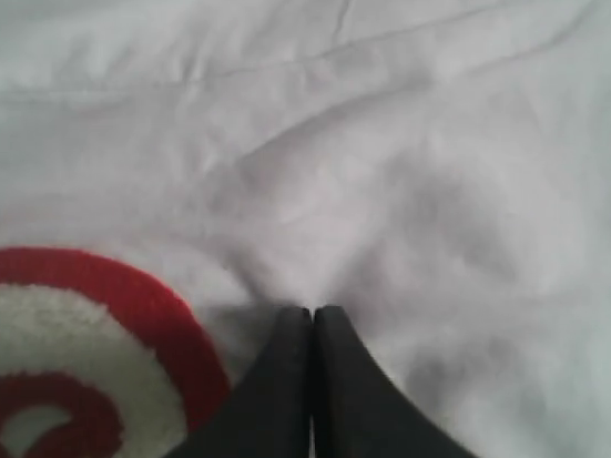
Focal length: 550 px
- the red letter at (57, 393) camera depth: 4.8 inches
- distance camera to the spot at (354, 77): 4.7 inches
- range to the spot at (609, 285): 5.2 inches
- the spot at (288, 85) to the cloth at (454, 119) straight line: 1.5 inches
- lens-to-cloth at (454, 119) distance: 4.8 inches
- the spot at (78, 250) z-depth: 4.8 inches
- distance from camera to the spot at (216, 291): 4.9 inches
